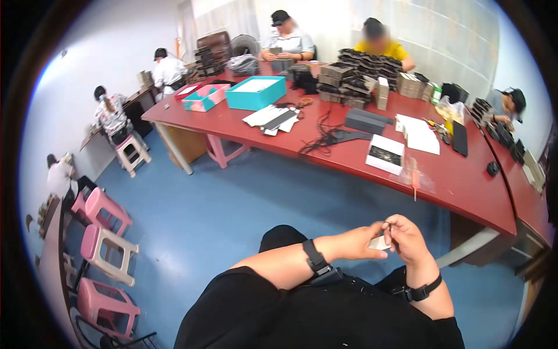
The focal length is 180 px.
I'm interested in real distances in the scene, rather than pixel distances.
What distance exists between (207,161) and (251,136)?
1.287 m

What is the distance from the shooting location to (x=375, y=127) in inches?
20.19

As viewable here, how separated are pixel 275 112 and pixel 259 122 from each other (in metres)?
0.080

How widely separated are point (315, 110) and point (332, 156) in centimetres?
25.8

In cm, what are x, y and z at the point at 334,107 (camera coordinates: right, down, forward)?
(17.2, -28.3, 63.0)

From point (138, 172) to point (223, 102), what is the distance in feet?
5.090

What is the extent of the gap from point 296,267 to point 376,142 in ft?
1.273

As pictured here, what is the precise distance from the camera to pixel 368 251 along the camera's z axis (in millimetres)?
334

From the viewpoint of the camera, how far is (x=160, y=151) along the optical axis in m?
1.720

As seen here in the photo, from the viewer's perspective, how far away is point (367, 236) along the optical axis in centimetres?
34.2

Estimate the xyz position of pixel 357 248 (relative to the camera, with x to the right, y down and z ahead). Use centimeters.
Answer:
(14.1, 13.7, 33.0)

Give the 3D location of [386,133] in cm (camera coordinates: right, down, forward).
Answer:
(31.4, -15.4, 50.1)

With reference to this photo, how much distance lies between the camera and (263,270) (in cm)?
34.2

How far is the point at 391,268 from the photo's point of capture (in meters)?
0.887

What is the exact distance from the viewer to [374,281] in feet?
2.651

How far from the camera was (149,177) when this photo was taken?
1.449m

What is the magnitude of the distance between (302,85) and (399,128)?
0.508m

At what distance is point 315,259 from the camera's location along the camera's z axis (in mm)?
335
